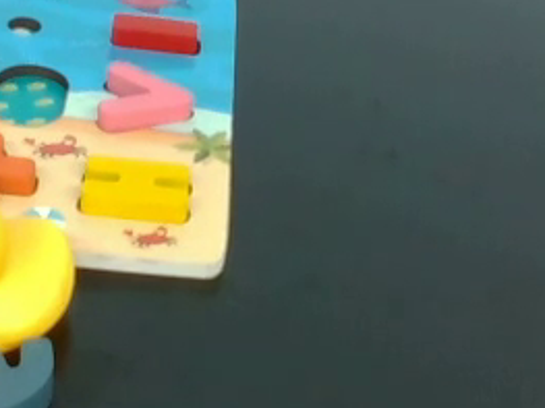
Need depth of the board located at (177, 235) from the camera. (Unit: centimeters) Around 33.6 cm.
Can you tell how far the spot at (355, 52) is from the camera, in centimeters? Around 43.8 cm.
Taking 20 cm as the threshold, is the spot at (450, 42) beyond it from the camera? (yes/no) Yes.
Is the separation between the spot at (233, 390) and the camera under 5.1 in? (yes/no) No.
